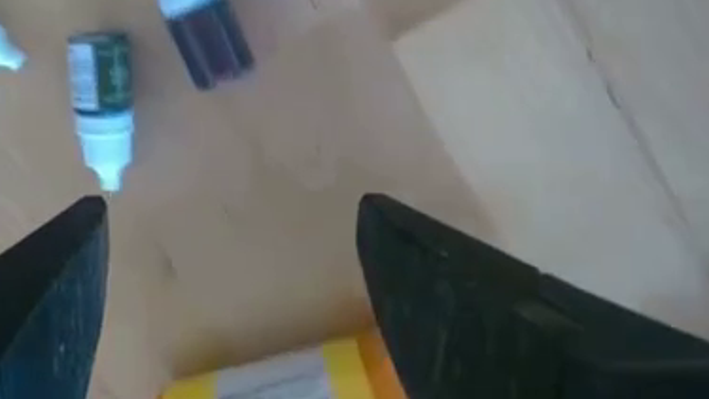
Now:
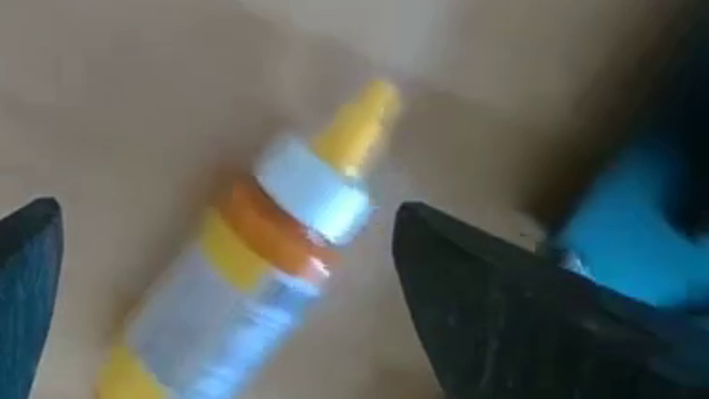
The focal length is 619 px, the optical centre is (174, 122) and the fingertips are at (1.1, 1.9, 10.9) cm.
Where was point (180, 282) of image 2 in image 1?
[293, 368]
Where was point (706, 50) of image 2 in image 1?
out of view
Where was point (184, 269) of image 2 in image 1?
[301, 365]
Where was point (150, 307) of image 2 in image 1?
[250, 367]
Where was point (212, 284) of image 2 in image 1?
[319, 388]
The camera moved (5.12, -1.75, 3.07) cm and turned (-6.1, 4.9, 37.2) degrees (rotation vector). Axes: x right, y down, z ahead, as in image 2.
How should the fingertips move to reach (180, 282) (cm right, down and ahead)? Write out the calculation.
Match in image 1: (293, 368)
Lens distortion: small
Corrected for the turn = (293, 368) rotated by (6.1, -4.9, -37.2) degrees = (338, 196)
Shift in x = 338 − 180 = 158 px
Pixels from centre = 338 − 174 = 164 px
Depth = (focal length × move right − pixels from centre × move ahead) ÷ shift = (619 × 5.12 − 164 × 3.07) ÷ 158 = (3169.28 − 503.48) ÷ 158 = 2665.8 ÷ 158 = 16.9 cm
Right of the camera = (x − centre x) × depth ÷ focal length = (180 − 174) × 16.9 ÷ 619 = 0.2 cm
Down from the camera = (y − centre y) × depth ÷ focal length = (282 − 122) × 16.9 ÷ 619 = 4.4 cm
Offset = (right, down, depth) − fingertips = (0.2, 4.4, 16.9) − (1.1, 1.9, 10.9) = (-0.9, 2.5, 6.0) cm
Between the fingers? no
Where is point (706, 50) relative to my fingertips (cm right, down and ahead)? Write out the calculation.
Match in image 1: out of view, so can't triangulate
Depth ≈ 16.5 cm
Right of the camera ≈ 14.4 cm
Down from the camera ≈ -1.9 cm
Offset = (right, down, depth) − fingertips = (14.4, -1.9, 16.5) − (1.1, 1.9, 10.9) = (13.3, -3.8, 5.6) cm
Between the fingers? no
